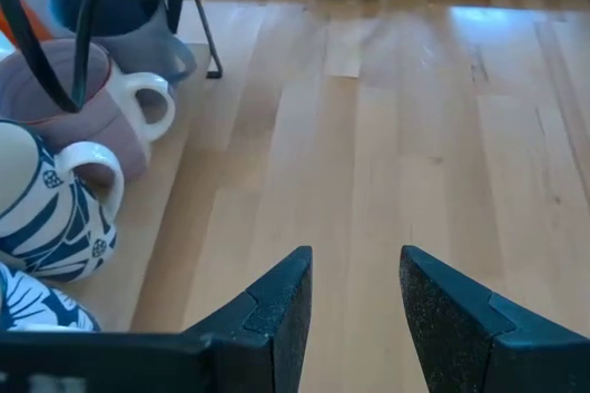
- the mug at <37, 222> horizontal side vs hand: left
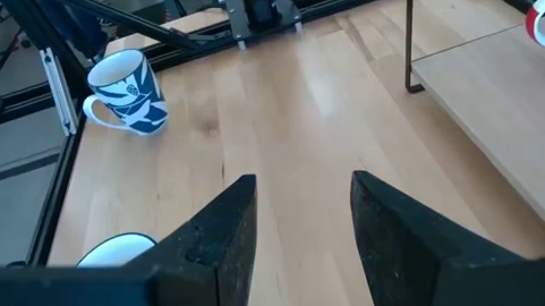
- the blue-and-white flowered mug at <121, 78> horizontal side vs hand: left
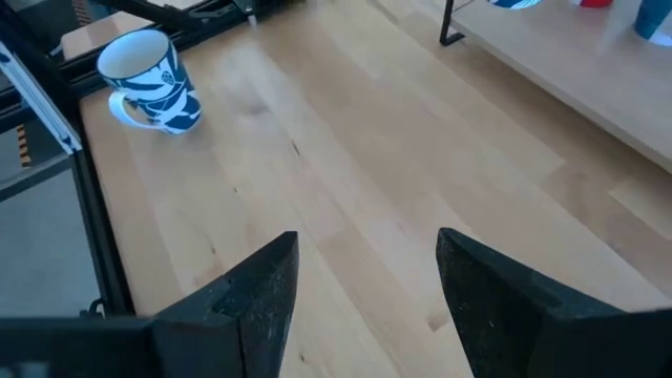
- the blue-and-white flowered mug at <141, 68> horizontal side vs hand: left
